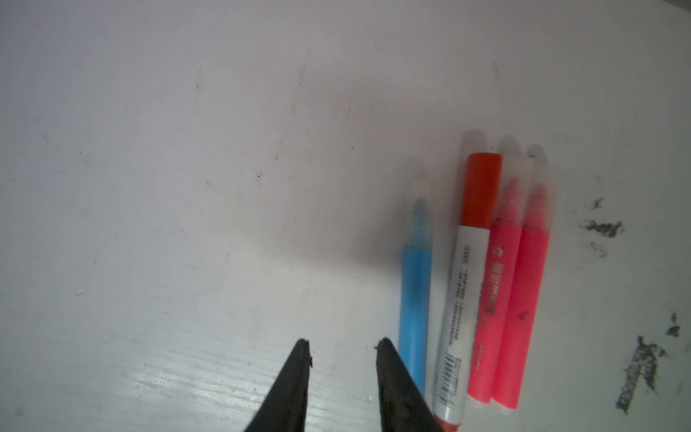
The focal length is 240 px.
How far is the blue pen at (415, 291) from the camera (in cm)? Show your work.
Actual span ≈ 1.6 cm
Edge pixels: (401, 291), (429, 292)
Apparent span = sqrt((429 - 401)^2 + (292 - 291)^2) = 28 px
Depth = focal length * actual span / apparent span = 240 * 1.6 / 28 = 13.7 cm
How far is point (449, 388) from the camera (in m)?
0.13
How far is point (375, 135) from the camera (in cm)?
13.9
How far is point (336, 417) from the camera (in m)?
0.14
